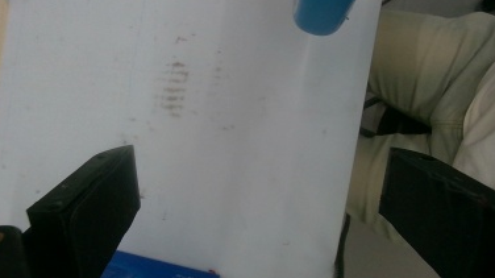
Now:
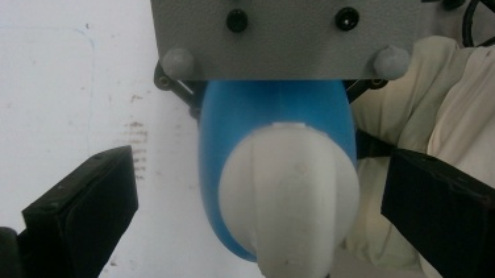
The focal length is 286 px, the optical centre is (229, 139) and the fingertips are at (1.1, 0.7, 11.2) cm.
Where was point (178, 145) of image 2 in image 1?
[216, 87]
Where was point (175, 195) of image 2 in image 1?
[208, 135]
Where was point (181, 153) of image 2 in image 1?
[218, 95]
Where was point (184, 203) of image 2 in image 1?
[217, 143]
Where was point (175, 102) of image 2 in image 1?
[218, 46]
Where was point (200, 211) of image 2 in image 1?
[231, 152]
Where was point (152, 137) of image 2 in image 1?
[191, 78]
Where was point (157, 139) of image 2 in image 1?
[196, 79]
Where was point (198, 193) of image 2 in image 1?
[232, 134]
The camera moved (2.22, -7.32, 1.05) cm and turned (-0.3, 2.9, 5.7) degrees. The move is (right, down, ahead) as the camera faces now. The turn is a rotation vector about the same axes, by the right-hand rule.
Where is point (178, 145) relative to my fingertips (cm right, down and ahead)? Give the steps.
Same point in image 1: (216, 87)
Lens distortion: small
With the camera's turn undone = (216, 87) rotated by (0.3, -2.9, -5.7) degrees = (196, 88)
Shift in y = 88 - 145 = -57 px
Pixels from centre = 88 - 139 = -51 px
Depth = (focal length * move down - pixels from centre * move ahead) / shift = (286 * (-7.32) - (-51) * 1.05) / (-57) = (-2093.52 - (-53.55)) / (-57) = -2039.97 / (-57) = 35.8 cm
Right of the camera = (x - centre x) * depth / focal length = (178 - 229) * 35.8 / 286 = -6.4 cm
Down from the camera = (y - centre y) * depth / focal length = (145 - 139) * 35.8 / 286 = 0.8 cm
From the fingertips = (right, down, depth) - fingertips = (-6.4, 0.8, 35.8) - (1.1, 0.7, 11.2) = (-7.5, 0.1, 24.6) cm
Would closing now pinch that exact spot? no
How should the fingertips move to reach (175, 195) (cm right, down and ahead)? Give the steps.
Same point in image 1: (208, 135)
Lens distortion: small
With the camera's turn undone = (208, 135) rotated by (0.3, -2.9, -5.7) degrees = (193, 136)
Shift in y = 136 - 195 = -59 px
Pixels from centre = 136 - 139 = -3 px
Depth = (focal length * move down - pixels from centre * move ahead) / shift = (286 * (-7.32) - (-3) * 1.05) / (-59) = (-2093.52 - (-3.15)) / (-59) = -2090.37 / (-59) = 35.4 cm
Right of the camera = (x - centre x) * depth / focal length = (175 - 229) * 35.4 / 286 = -6.7 cm
Down from the camera = (y - centre y) * depth / focal length = (195 - 139) * 35.4 / 286 = 6.9 cm
From the fingertips = (right, down, depth) - fingertips = (-6.7, 6.9, 35.4) - (1.1, 0.7, 11.2) = (-7.8, 6.2, 24.2) cm
Would closing now pinch that exact spot? no
